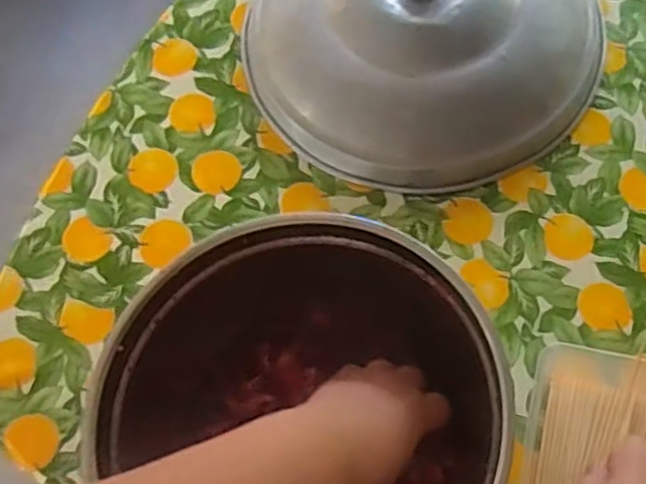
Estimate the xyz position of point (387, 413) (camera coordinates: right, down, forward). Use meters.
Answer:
(0.044, 0.113, 0.470)

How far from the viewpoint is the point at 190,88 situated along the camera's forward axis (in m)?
0.75

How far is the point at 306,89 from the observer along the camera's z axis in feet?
2.28

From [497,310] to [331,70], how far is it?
0.893ft

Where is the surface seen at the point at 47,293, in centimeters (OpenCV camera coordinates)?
(-24.6, 4.7, 68.8)

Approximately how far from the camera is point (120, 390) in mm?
513

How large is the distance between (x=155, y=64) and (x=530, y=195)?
0.41 meters

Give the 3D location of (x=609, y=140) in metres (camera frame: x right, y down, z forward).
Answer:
(0.282, -0.100, 0.671)

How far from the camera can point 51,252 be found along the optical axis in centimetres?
70.6

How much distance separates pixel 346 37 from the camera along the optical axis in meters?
0.67

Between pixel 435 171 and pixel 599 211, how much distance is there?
159 millimetres

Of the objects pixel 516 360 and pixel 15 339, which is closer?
pixel 516 360

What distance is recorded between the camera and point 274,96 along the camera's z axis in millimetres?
715

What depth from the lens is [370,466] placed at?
454 mm

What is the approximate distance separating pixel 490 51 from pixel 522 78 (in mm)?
40

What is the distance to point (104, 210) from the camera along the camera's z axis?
0.71 meters

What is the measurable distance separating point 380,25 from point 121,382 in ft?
1.25

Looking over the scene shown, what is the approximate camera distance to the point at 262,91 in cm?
72.6

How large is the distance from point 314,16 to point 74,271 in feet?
1.07

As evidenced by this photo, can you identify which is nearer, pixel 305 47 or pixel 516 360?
pixel 516 360
